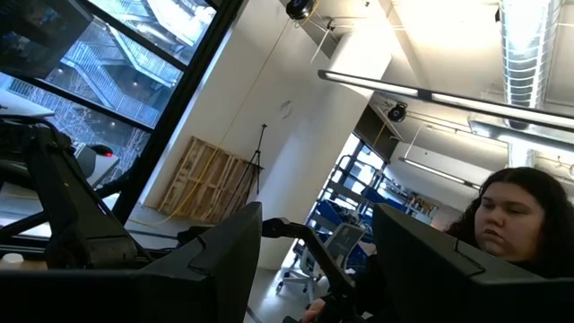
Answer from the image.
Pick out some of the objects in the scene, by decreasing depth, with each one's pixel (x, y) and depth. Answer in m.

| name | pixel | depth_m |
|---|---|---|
| black ceiling spotlight | [397, 114] | 4.560 |
| black tripod | [254, 165] | 3.750 |
| wooden pallet | [208, 184] | 3.590 |
| linear ceiling light | [507, 135] | 2.978 |
| linear ceiling light | [515, 113] | 2.153 |
| silver air duct | [528, 27] | 1.788 |
| black monitor | [35, 35] | 1.005 |

